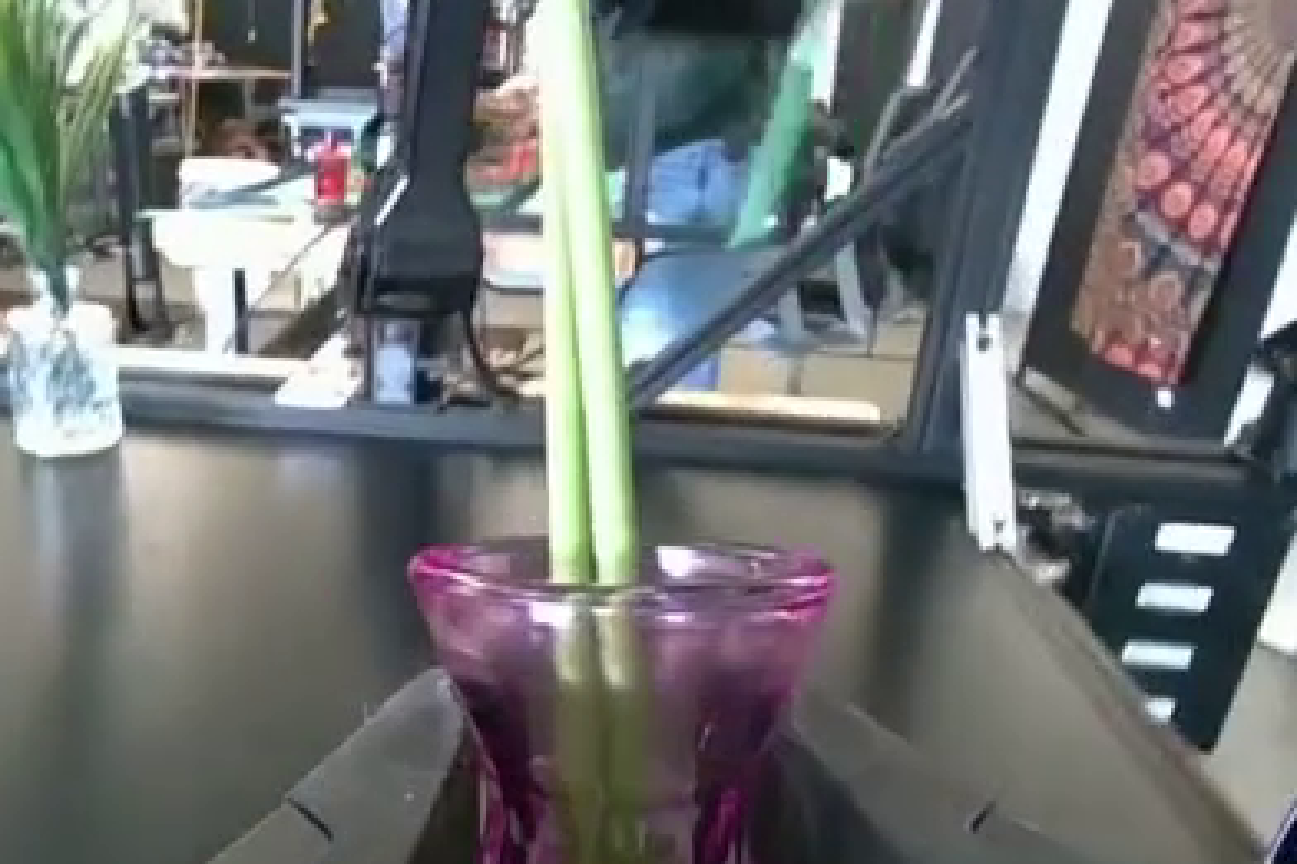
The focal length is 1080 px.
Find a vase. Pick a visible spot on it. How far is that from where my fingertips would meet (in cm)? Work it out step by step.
Where the fingertips would meet: pixel (616, 726), depth ≈ 11.0 cm
Vase: pixel (64, 345), depth ≈ 64.2 cm
Forward = object depth − fingertip depth = 64.2 − 11.0 = 53.2 cm
Right of the fingertips ≈ -28.2 cm
Down from the fingertips ≈ -13.5 cm
Distance = √(forward² + right² + down²) = √(53.2² + (-28.2)² + (-13.5)²) = 61.7 cm
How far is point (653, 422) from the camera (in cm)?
75.0
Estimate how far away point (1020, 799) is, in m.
0.385
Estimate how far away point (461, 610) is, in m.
0.092
